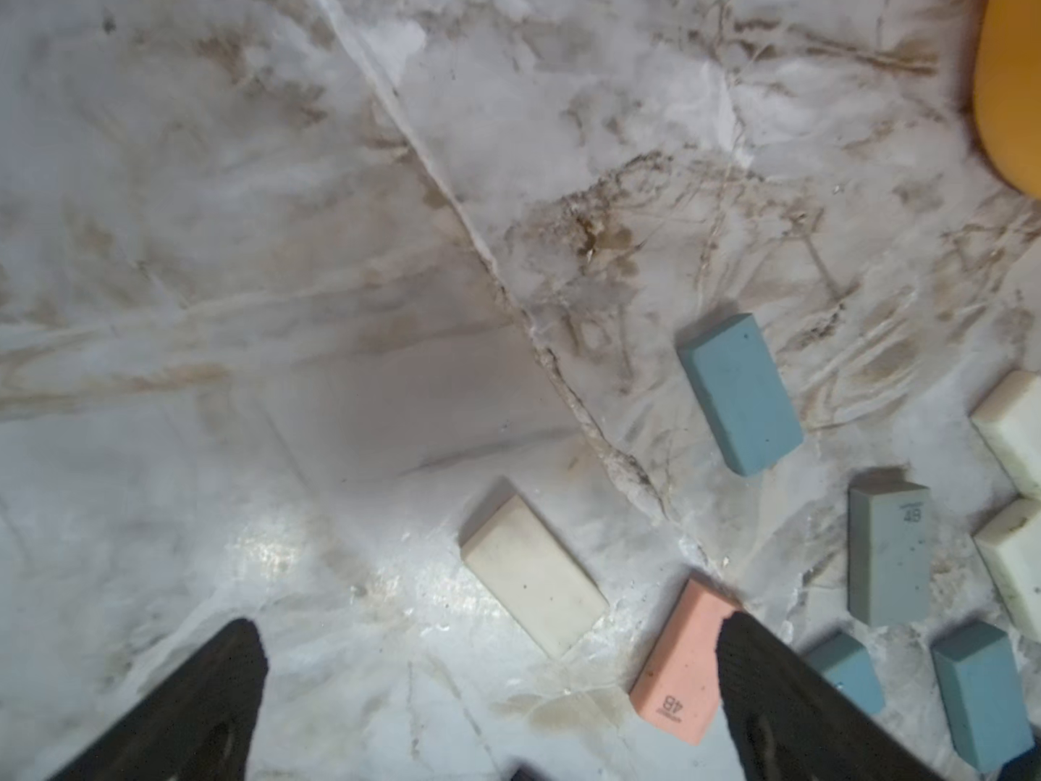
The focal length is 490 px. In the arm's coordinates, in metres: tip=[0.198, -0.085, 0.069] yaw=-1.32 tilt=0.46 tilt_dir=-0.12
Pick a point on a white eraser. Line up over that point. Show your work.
White eraser: at (533, 565)
Spot straight below the gripper: (456, 522)
Offset right in the picture ≈ 0.025 m
Offset up in the picture ≈ -0.015 m
Picture right, in the arm's axes = (cos(yaw), sin(yaw)) = (cos(-1.32), sin(-1.32)) = (0.248, -0.969)
Picture up, in the arm's axes = (-sin(yaw), cos(yaw)) = (0.969, 0.248)
Move = offset right * picture right + offset up * picture up = 0.025 * (0.248, -0.969) + (-0.015) * (0.969, 0.248) = (-0.008, -0.028) m
New position = tip + move = (0.198, -0.085) + (-0.008, -0.028) = (0.190, -0.113) m
Length of the move = sqrt((-0.008)^2 + (-0.028)^2) = 0.029 m
Lined up already (within 0.02 m)? 0.029 >= 0.02, so no
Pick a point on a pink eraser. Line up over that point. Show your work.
Pink eraser: at (677, 665)
Spot straight below the gripper: (456, 522)
Offset right in the picture ≈ 0.070 m
Offset up in the picture ≈ -0.044 m
Picture right, in the arm's axes = (cos(yaw), sin(yaw)) = (cos(-1.32), sin(-1.32)) = (0.248, -0.969)
Picture up, in the arm's axes = (-sin(yaw), cos(yaw)) = (0.969, 0.248)
Move = offset right * picture right + offset up * picture up = 0.070 * (0.248, -0.969) + (-0.044) * (0.969, 0.248) = (-0.025, -0.079) m
New position = tip + move = (0.198, -0.085) + (-0.025, -0.079) = (0.173, -0.164) m
Length of the move = sqrt((-0.025)^2 + (-0.079)^2) = 0.083 m
Lined up already (within 0.02 m)? 0.083 >= 0.02, so no
